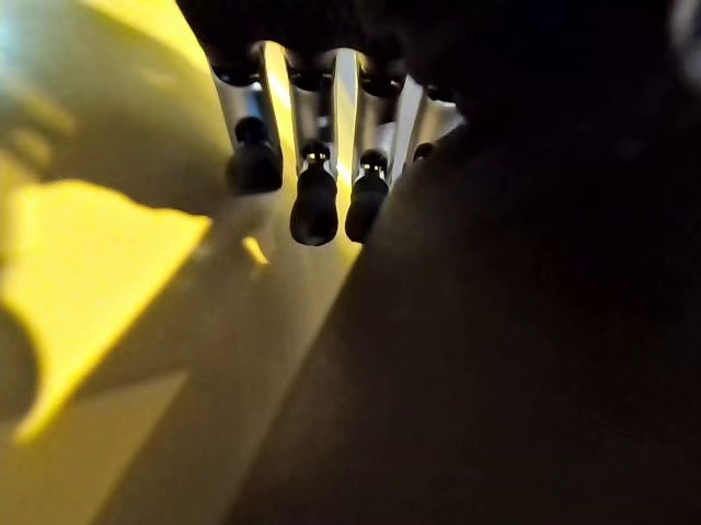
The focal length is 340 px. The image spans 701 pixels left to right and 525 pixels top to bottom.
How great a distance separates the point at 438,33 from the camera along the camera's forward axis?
0.048 m

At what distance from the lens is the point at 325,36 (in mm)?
60

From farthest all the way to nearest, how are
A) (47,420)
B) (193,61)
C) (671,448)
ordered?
(193,61) > (47,420) > (671,448)

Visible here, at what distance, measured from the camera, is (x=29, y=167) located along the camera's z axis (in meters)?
0.066

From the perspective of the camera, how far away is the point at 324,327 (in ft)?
0.229

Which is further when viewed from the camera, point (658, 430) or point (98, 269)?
point (98, 269)

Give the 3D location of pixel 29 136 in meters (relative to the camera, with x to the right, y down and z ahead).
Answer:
(-0.065, -0.029, 0.067)

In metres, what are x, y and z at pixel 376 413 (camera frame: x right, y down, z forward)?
(0.003, 0.020, 0.052)

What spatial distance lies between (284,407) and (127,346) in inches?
1.35

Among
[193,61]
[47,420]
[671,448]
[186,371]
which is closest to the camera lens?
[671,448]

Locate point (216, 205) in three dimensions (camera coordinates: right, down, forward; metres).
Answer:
(-0.041, -0.022, 0.098)

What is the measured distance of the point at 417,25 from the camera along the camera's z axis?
0.052 m

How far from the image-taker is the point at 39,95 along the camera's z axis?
0.070m

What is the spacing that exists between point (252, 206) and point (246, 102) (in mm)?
39

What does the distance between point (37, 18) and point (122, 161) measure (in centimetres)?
5.9

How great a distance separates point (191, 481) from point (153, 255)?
2.01 inches

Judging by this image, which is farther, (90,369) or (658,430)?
(90,369)

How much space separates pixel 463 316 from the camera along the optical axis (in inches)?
1.97

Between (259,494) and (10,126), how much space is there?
8.5cm

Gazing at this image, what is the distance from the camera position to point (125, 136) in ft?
0.278

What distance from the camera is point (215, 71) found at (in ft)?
0.228

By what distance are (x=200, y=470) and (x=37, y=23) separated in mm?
126
